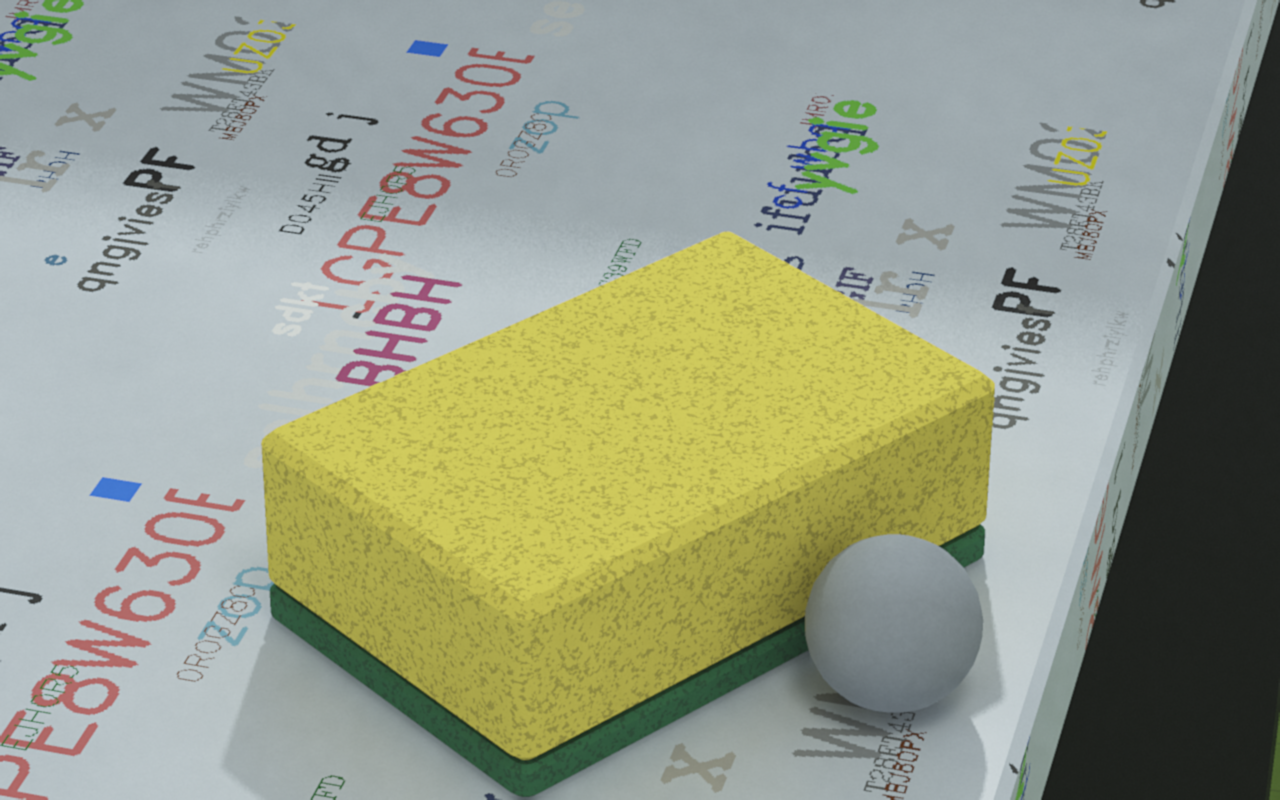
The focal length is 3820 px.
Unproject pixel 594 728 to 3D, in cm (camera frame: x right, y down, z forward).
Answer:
(-0.7, 4.8, 56.0)

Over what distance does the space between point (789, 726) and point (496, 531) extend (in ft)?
0.18

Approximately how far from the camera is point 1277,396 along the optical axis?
41.04 inches

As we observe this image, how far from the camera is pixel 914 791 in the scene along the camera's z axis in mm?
557

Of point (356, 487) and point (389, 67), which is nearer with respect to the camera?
point (356, 487)

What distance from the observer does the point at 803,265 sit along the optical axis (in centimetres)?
68.6

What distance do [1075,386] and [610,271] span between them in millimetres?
88

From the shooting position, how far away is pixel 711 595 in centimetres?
56.3

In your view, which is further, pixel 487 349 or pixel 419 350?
pixel 419 350

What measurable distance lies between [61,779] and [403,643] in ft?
0.18

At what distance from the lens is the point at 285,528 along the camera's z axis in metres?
0.58

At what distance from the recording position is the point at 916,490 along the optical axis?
1.925 ft

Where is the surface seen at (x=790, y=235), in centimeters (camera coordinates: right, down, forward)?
(2.7, -3.0, 69.5)

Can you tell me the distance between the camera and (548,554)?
548mm

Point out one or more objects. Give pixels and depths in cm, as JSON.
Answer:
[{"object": "sponge", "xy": [615, 503], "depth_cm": 55.9}]

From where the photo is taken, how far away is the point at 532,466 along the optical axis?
567mm

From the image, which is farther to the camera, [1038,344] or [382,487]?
[1038,344]

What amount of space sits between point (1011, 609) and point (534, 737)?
0.09 m
